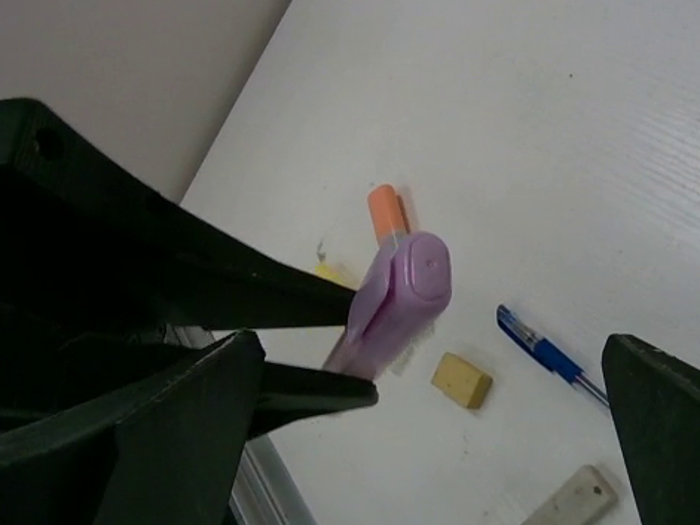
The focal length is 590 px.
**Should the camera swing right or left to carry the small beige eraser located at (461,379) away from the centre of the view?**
Left

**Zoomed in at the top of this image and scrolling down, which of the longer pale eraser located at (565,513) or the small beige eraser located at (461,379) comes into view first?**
The small beige eraser

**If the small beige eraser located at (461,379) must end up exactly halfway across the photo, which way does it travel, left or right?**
Left

